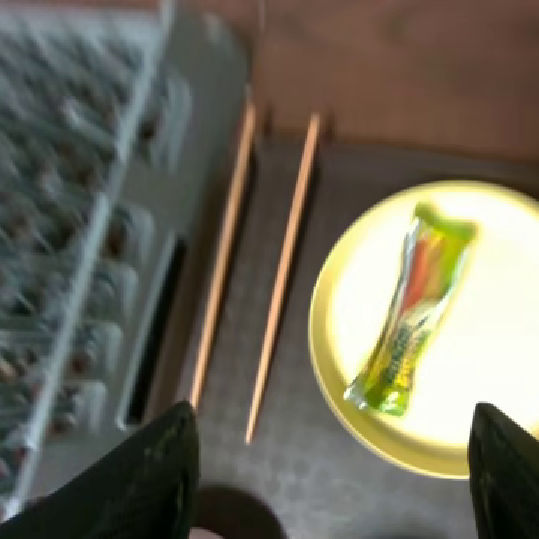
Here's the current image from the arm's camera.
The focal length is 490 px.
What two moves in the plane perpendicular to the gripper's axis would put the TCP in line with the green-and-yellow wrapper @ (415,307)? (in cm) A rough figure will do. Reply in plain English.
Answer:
The alignment correction needed for the green-and-yellow wrapper @ (415,307) in gripper coordinates is 6 cm right and 9 cm down.
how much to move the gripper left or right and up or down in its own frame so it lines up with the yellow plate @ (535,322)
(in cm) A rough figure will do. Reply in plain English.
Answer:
In the end effector's frame, pointing the fingers straight at the yellow plate @ (535,322) calls for a shift of 13 cm right and 9 cm down.
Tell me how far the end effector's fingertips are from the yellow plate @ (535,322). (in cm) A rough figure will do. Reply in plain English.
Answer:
Measured at the fingertips, my distance to the yellow plate @ (535,322) is 25 cm.
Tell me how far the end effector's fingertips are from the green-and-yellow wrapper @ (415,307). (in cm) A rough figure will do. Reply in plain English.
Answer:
Measured at the fingertips, my distance to the green-and-yellow wrapper @ (415,307) is 24 cm.
